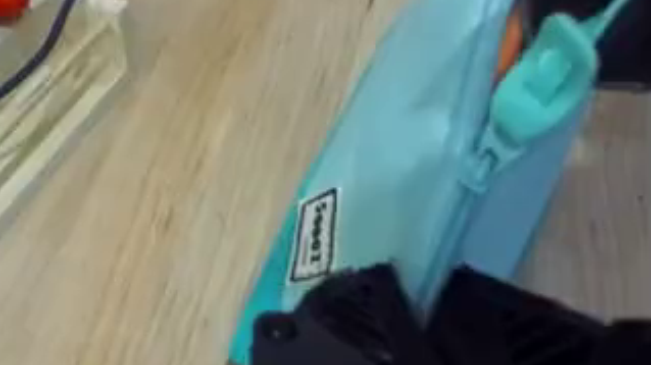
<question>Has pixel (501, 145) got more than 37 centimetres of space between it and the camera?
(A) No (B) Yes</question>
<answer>A</answer>
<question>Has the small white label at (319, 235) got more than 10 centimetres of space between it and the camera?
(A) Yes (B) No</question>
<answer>A</answer>
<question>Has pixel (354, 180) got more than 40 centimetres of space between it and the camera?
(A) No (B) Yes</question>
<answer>A</answer>
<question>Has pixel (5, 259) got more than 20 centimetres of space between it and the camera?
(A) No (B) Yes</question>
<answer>B</answer>
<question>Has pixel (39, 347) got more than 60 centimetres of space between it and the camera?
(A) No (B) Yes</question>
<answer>A</answer>
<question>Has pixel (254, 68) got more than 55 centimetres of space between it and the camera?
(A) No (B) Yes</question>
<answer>A</answer>
